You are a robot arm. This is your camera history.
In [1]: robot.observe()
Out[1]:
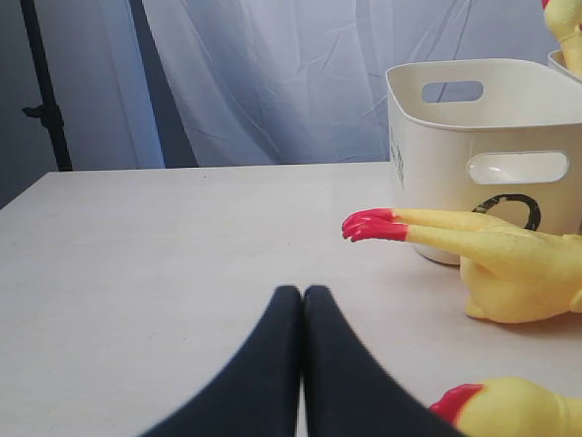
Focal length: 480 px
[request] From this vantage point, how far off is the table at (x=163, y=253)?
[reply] 530mm
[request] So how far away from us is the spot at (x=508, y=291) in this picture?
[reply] 364mm
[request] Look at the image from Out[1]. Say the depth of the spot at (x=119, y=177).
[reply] 716mm
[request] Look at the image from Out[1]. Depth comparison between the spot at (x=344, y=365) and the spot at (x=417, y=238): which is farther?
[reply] The spot at (x=417, y=238)
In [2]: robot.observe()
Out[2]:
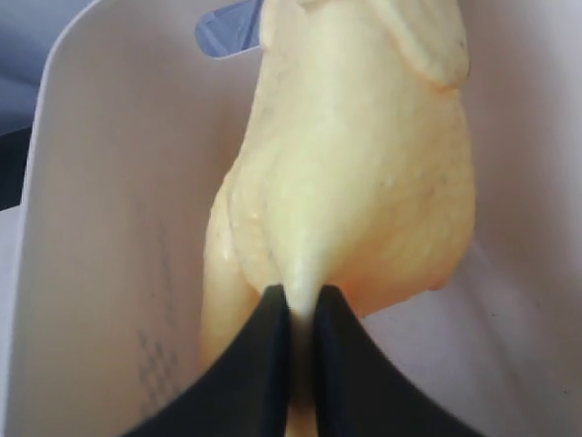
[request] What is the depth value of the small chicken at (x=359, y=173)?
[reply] 112mm
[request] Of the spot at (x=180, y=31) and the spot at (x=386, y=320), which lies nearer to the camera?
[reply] The spot at (x=180, y=31)
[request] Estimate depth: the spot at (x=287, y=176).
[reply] 115mm
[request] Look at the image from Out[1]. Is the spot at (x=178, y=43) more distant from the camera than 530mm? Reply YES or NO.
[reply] YES
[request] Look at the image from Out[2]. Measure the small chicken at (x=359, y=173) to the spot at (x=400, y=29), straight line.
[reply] 36mm
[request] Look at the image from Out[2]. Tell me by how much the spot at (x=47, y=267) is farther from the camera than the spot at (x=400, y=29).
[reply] 23mm
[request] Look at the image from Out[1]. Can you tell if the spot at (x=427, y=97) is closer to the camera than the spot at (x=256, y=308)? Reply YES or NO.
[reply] NO
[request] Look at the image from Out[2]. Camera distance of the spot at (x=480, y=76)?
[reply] 217mm
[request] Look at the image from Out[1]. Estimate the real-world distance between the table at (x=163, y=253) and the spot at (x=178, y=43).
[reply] 497mm
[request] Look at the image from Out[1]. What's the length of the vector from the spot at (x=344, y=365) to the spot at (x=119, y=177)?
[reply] 690mm
